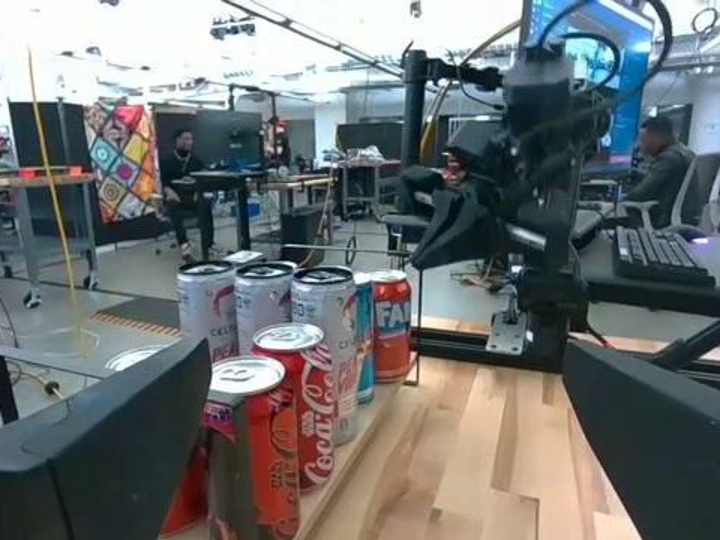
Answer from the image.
range the spot at column 653, row 467 to the spot at column 305, row 348 (m) = 0.29
distance camera to the spot at column 83, row 144 (m) = 4.89
which nearer the spot at column 144, row 62 vs the spot at column 45, row 293 = spot at column 45, row 293
true distance the spot at column 45, row 293 to the spot at column 83, row 144 (m) = 1.83
distance between the spot at column 78, row 116 and the spot at column 282, row 281 (m) = 5.49
the spot at column 305, row 348 or the spot at column 282, row 281 farther away = spot at column 282, row 281
the spot at column 78, row 116 z-depth (m) = 4.87
